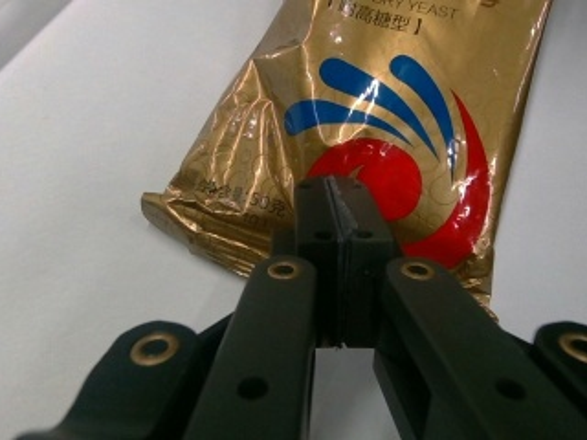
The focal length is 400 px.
- depth reading for the spot at (299, 395): 5 cm
- greater camera distance (the spot at (28, 94), the spot at (400, 341)): the spot at (28, 94)
- distance the spot at (28, 94) to the spot at (94, 121): 3 cm
- range to the spot at (542, 66): 14 cm
- farthest of the spot at (562, 341) and the spot at (94, 121): the spot at (94, 121)
